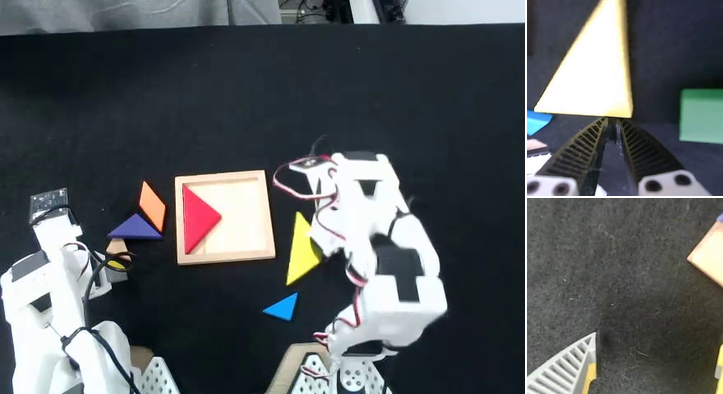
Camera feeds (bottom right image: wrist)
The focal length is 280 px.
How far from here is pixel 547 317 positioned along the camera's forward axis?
0.415 ft

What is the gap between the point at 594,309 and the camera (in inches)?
4.93

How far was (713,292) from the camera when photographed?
12.2 cm

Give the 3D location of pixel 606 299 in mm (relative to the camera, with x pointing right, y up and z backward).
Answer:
(-8, -2, -124)

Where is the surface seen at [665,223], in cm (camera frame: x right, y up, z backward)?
(1.6, 2.9, -11.5)

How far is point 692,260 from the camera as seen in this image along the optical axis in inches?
4.49

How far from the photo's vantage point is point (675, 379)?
0.134 metres

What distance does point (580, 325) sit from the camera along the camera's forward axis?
0.418ft

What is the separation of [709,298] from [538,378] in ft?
0.251

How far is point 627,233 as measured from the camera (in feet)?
0.380

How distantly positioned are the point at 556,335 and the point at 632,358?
0.122 ft

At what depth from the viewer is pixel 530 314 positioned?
0.414ft

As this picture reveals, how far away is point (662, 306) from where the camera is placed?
124mm

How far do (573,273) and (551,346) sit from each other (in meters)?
0.037

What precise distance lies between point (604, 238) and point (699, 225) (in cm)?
3.9

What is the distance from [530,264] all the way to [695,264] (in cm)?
6.8

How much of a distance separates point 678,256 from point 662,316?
0.090 ft

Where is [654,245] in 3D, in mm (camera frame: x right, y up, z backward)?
(12, 21, -117)
